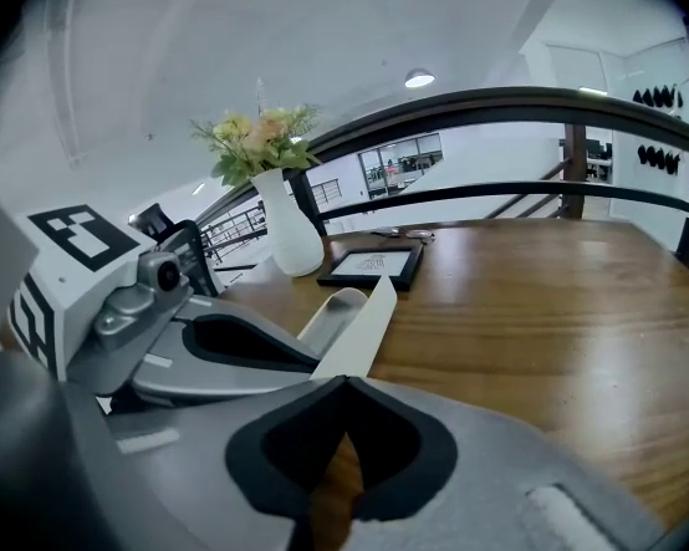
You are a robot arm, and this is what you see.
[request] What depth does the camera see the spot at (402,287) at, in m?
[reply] 0.222 m
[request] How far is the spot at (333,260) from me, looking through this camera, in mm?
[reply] 374 mm
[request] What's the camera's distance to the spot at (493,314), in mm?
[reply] 148 mm
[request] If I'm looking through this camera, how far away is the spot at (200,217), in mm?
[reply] 994 mm
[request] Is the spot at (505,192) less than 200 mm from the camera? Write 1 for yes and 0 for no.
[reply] 0
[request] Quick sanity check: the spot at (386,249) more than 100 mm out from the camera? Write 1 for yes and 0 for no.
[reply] 1
